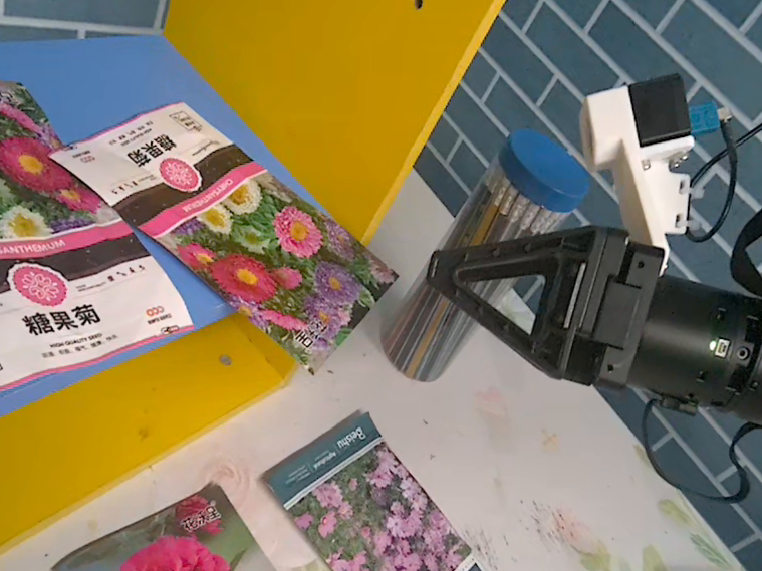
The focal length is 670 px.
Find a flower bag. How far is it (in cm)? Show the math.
Pixel: (282, 262)
Edges: (116, 127), (356, 324)
Size in pixels = √((356 - 116)² + (324 - 127)²) = 310 px
Real size ≈ 16.9 cm
Depth = focal length × real size / size in pixels = 670 × 16.9 / 310 = 36.5 cm
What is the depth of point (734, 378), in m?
0.316
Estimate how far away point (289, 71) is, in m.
0.410
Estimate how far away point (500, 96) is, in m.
0.771
